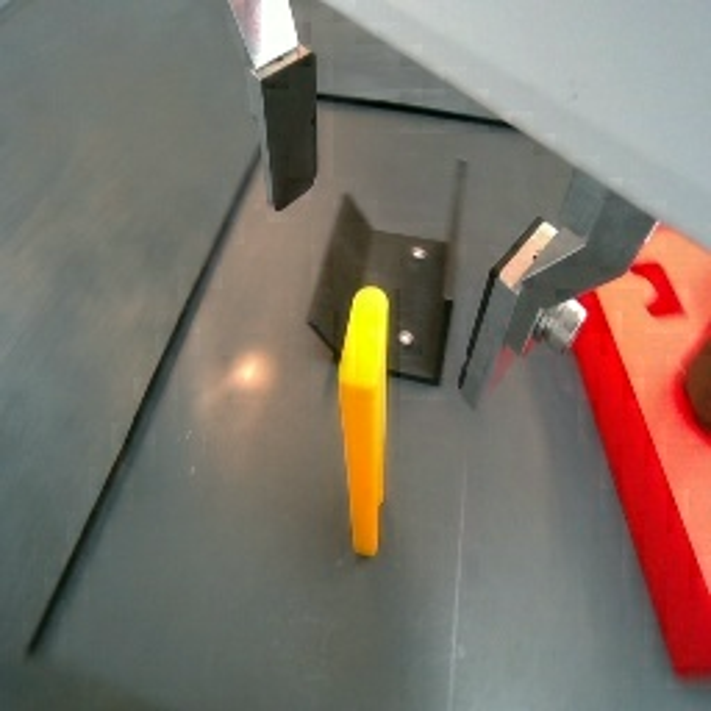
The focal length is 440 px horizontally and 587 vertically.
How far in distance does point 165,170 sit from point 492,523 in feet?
1.173

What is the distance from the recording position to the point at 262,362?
0.362 meters

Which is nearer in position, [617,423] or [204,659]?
[204,659]

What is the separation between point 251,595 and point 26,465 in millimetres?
159

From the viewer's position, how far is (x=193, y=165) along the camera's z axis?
16.62 inches

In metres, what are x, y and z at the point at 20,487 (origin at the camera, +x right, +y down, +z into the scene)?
(-0.208, 0.062, 0.275)

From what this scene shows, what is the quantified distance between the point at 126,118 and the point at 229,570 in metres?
0.308

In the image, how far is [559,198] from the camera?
44.1 cm

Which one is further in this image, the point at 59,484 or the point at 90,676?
the point at 59,484

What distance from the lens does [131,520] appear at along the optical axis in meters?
0.304

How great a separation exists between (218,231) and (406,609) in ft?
1.007

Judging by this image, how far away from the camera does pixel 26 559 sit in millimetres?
269

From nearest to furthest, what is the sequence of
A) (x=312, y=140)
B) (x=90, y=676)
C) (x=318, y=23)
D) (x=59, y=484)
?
(x=312, y=140) → (x=90, y=676) → (x=59, y=484) → (x=318, y=23)

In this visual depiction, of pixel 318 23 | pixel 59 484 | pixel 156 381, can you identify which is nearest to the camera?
pixel 59 484

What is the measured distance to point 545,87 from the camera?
2.65 inches

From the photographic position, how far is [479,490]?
304 millimetres

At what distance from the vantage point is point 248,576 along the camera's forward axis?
0.284 meters

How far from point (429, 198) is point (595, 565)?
29.2 cm

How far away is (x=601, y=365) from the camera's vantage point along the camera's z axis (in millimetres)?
315

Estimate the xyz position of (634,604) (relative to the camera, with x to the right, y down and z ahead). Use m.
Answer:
(0.178, 0.114, 0.267)

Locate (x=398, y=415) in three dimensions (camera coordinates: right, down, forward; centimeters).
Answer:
(3.9, 3.3, 33.4)

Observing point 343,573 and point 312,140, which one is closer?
point 312,140

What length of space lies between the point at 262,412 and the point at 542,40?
300mm
